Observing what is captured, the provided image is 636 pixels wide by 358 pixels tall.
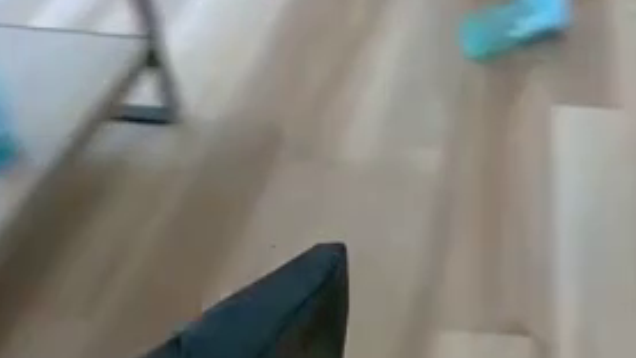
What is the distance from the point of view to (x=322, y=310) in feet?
0.293

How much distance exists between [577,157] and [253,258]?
153mm

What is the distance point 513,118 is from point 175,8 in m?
0.227

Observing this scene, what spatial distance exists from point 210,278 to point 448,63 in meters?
0.179

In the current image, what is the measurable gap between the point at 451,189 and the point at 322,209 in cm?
5.7

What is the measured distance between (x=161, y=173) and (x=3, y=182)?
78mm

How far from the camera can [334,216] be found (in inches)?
12.86

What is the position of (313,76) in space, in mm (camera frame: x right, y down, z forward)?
(-1, -55, 406)

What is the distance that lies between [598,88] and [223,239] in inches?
8.03

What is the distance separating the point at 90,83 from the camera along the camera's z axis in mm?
339

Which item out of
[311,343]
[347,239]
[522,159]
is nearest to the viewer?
[311,343]

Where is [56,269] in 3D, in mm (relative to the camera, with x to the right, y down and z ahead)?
(-102, 36, 323)

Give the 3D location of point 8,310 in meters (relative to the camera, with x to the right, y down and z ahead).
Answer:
(-0.115, 0.050, 0.311)

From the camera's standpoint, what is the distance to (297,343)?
82 mm

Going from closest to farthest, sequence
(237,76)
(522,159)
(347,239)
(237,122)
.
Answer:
1. (347,239)
2. (522,159)
3. (237,122)
4. (237,76)

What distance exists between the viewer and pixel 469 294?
28.5 cm

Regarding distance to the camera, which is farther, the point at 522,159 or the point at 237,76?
the point at 237,76

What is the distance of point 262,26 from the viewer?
1.474 ft

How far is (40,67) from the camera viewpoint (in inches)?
13.82

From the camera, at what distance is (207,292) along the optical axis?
304 mm

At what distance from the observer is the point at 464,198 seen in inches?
12.75

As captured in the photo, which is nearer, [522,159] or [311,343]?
[311,343]
